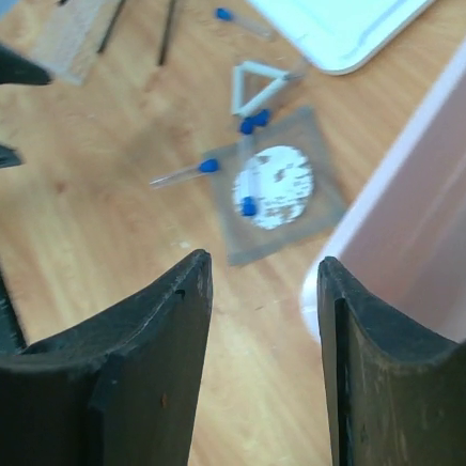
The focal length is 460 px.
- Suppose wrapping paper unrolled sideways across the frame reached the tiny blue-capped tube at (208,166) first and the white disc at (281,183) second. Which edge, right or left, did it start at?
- left
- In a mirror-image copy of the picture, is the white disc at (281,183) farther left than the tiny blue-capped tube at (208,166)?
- yes
